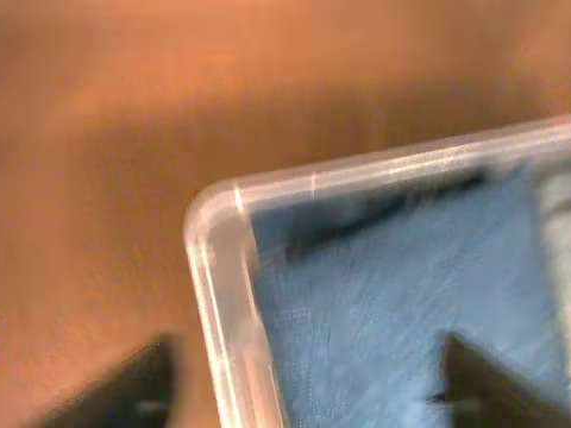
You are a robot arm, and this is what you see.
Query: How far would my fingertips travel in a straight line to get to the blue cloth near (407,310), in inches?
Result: approximately 5.4 inches
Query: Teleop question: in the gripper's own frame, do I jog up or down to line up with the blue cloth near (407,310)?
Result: down
